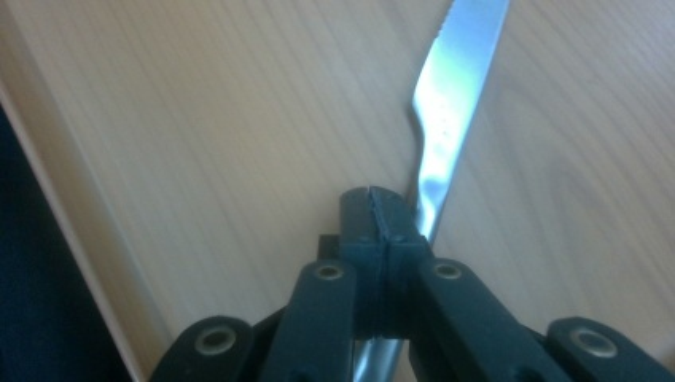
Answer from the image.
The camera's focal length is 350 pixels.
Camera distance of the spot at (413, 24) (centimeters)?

12.6cm

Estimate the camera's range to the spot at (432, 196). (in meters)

0.118m

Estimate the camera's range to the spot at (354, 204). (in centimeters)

9.0cm

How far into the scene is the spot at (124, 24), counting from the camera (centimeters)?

12.4cm

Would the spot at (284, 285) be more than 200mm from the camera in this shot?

no

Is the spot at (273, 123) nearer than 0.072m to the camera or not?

no

